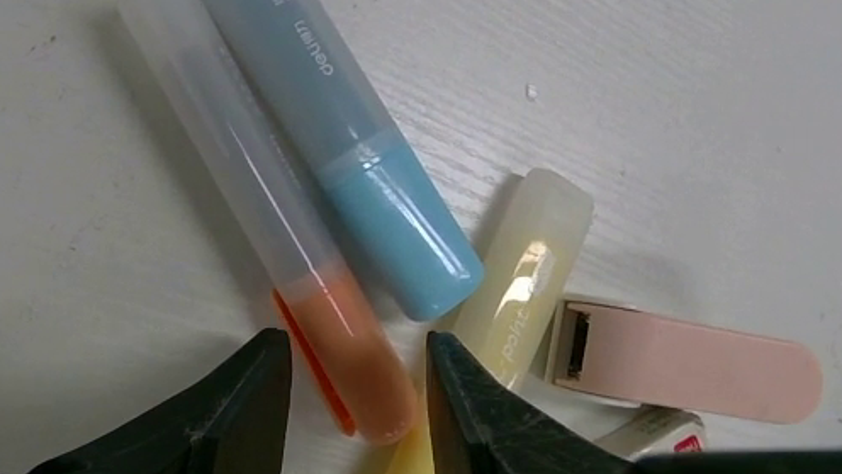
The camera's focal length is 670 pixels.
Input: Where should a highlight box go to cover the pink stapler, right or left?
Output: Right.
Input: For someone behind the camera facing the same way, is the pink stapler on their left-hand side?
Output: No.
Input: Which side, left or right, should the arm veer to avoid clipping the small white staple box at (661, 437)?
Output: Left.
